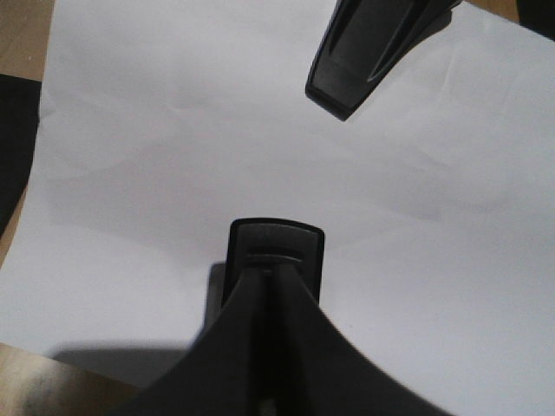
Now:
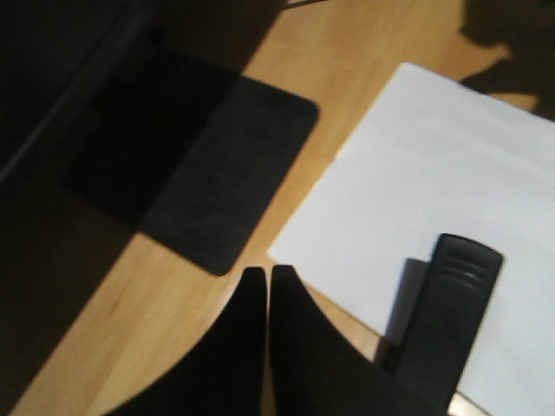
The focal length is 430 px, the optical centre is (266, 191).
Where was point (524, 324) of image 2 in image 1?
[369, 309]
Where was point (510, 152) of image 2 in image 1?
[312, 113]
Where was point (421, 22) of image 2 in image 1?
out of view
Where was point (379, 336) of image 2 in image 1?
hidden
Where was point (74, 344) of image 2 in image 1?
out of view
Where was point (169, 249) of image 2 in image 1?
out of view
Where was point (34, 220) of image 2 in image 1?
out of view
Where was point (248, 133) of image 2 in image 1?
out of view
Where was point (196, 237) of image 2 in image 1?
out of view
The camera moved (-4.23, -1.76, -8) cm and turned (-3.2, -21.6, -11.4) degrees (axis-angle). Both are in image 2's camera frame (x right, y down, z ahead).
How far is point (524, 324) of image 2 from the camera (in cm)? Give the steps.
Same point in image 1: (369, 309)
Lens distortion: small
Corrected for the turn = (369, 309) rotated by (3.2, 21.6, 11.4) degrees = (533, 340)
Parallax in y = 340 - 324 = 16 px
Pixels from centre = 340 - 191 = 149 px
Depth = (focal length × move down - pixels from centre × move ahead) / parallax = (430 × (-1.76) - 149 × (-8)) / 16 = (-756.8 - (-1192)) / 16 = 435.2 / 16 = 27.2 cm
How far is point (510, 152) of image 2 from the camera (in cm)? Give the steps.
Same point in image 1: (312, 113)
Lens distortion: small
Corrected for the turn = (312, 113) rotated by (3.2, 21.6, 11.4) degrees = (513, 106)
Parallax in y = 106 - 152 = -46 px
Pixels from centre = 106 - 191 = -85 px
Depth = (focal length × move down - pixels from centre × move ahead) / parallax = (430 × (-1.76) - (-85) × (-8)) / (-46) = (-756.8 - 680) / (-46) = -1436.8 / (-46) = 31.2 cm
